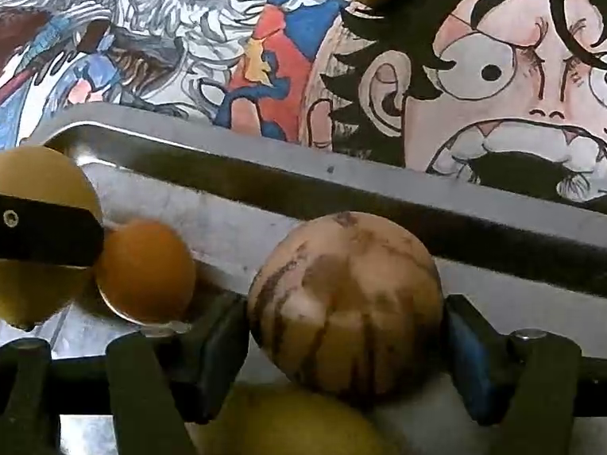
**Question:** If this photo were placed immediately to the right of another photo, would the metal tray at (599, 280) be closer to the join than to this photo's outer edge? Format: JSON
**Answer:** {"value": "no"}

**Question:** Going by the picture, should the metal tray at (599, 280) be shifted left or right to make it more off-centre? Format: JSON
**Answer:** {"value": "right"}

